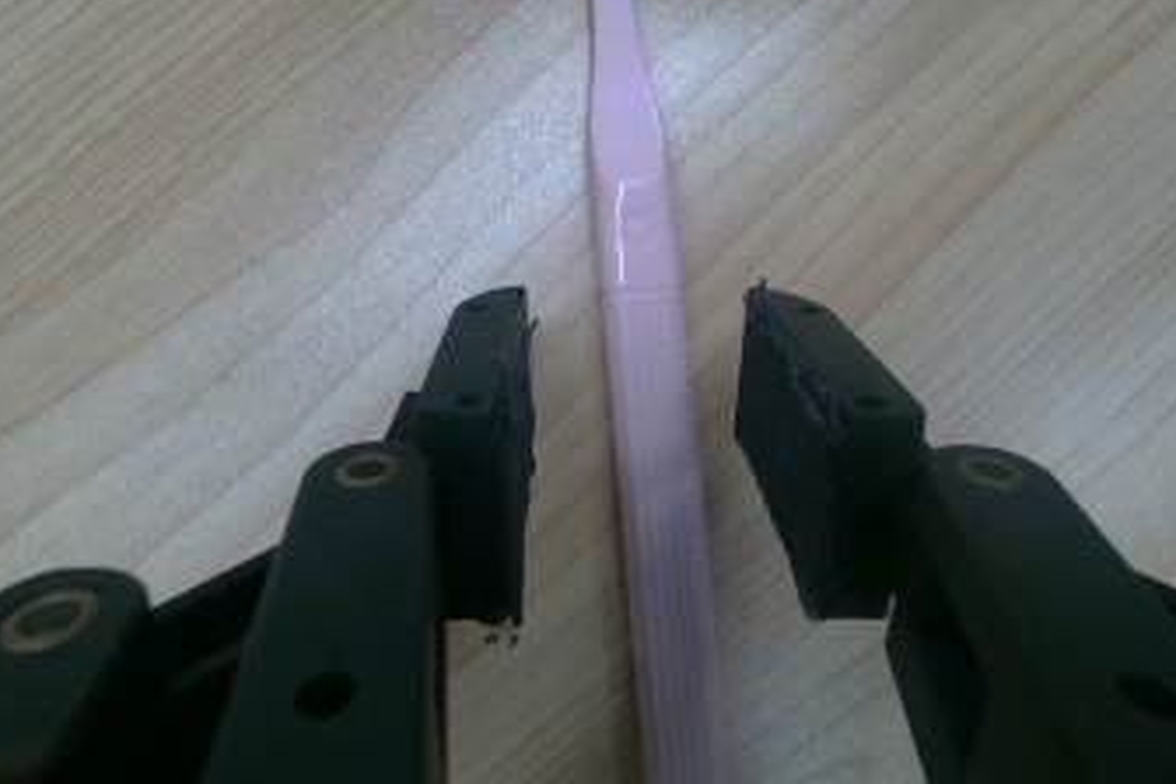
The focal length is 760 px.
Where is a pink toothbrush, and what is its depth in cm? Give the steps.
Location: (638, 400)
Edge pixels: (611, 368), (684, 361)
Span in the image = sqrt((684 - 611)^2 + (368 - 361)^2) = 73 px
Physical span: about 1.2 cm
Distance from the camera = focal length * physical span / span in the image = 760 * 1.2 / 73 = 12.5 cm
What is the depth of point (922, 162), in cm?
12.7
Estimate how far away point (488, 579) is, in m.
0.08
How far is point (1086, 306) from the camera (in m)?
0.13
